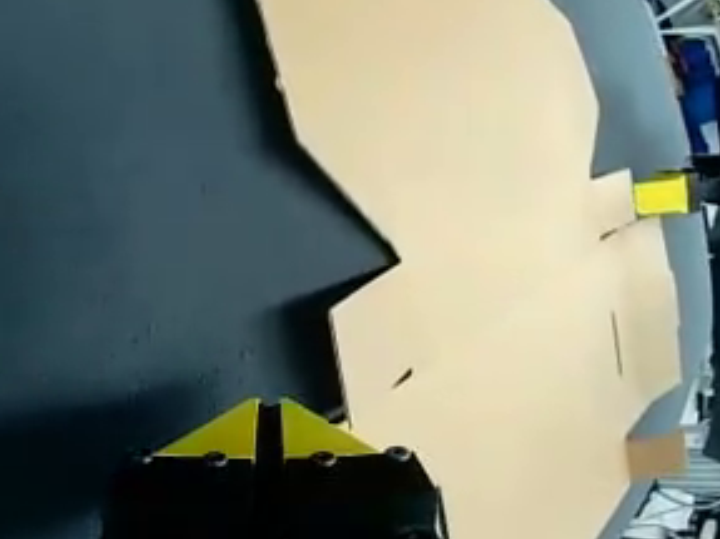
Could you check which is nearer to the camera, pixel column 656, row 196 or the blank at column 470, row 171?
blank at column 470, row 171

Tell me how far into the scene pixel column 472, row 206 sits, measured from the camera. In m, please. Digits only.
0.207

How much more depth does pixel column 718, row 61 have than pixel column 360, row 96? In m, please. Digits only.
3.031

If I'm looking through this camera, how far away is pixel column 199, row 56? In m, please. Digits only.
0.131

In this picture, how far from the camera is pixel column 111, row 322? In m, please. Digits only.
0.110

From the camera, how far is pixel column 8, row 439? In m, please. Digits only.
0.091

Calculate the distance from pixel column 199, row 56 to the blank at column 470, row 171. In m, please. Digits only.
0.119

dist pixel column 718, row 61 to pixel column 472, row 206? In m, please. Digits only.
4.362

